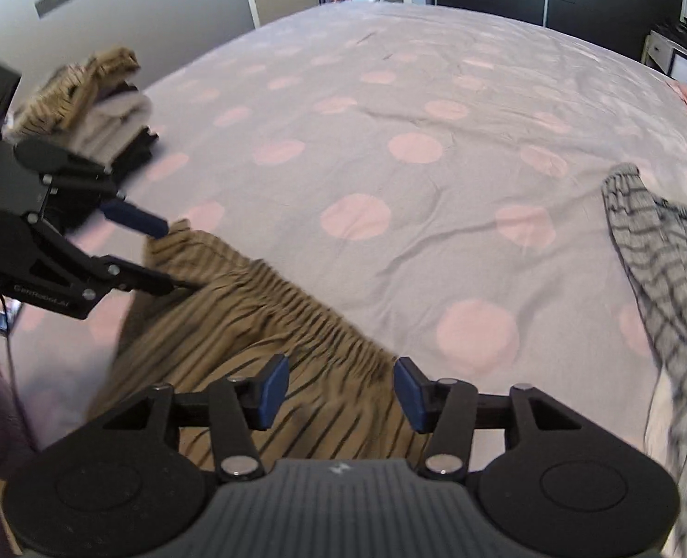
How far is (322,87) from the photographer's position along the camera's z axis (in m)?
0.566

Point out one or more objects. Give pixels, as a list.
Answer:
- grey checked garment (664,265)

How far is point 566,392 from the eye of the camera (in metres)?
0.222

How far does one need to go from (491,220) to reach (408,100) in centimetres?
28.8

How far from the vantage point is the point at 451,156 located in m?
0.402

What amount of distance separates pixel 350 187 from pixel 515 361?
249mm

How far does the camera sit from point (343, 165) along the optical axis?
40.8cm

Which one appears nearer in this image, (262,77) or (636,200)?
(636,200)

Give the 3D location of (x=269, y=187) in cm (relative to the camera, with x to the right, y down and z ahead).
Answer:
(-8.7, -10.8, 39.7)

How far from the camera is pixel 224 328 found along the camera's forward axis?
22.7cm

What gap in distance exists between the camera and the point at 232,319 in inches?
9.09

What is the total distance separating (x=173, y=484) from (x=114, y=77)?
51.3cm

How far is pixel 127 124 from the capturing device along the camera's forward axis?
0.414 metres

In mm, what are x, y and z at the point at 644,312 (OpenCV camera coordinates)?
(295, 32, 246)

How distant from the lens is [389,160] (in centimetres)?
40.6

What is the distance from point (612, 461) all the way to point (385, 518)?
0.152 ft

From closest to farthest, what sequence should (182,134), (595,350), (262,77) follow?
(595,350), (182,134), (262,77)

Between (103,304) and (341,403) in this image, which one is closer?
(341,403)
